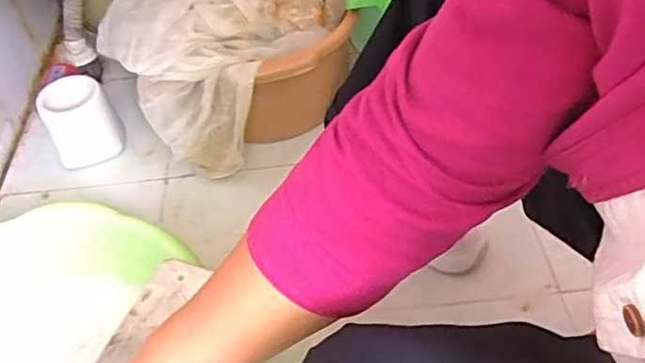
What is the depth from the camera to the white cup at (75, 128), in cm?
108.0
